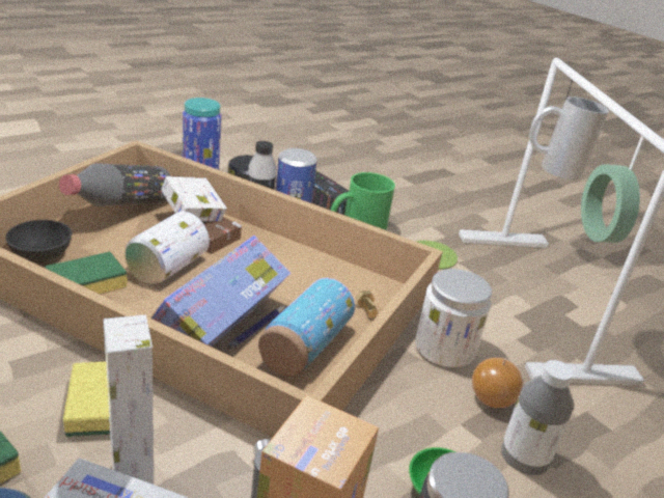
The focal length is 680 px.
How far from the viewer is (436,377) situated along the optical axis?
902 mm

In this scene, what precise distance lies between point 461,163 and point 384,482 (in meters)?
0.941

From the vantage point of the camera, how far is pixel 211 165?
125.8 centimetres

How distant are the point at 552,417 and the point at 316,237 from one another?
51.1 cm

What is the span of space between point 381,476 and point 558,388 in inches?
8.44

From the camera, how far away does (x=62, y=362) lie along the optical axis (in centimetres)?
83.8

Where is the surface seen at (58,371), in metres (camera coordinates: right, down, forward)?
(-0.330, 0.148, 0.823)

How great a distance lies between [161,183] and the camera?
1148 mm

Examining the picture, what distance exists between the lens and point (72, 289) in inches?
33.12

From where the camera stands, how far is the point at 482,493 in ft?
1.866

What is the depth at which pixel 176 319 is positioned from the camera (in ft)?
2.672

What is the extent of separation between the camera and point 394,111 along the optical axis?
1.778m

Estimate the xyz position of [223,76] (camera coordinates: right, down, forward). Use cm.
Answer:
(-29.4, -46.8, 184.9)

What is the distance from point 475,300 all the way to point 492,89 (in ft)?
4.399

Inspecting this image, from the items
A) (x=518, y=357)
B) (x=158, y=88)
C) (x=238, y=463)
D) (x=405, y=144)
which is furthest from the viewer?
(x=158, y=88)

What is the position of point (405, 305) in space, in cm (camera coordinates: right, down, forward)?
(10.0, 7.7, 93.4)

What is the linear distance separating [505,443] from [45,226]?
735 mm

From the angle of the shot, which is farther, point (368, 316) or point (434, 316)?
point (368, 316)

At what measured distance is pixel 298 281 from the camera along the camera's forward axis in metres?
1.047

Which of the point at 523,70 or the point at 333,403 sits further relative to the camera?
the point at 523,70

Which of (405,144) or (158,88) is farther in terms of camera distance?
(158,88)

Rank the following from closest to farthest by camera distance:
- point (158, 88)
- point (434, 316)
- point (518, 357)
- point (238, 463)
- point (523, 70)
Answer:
point (238, 463) < point (434, 316) < point (518, 357) < point (158, 88) < point (523, 70)

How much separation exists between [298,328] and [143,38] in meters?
1.514
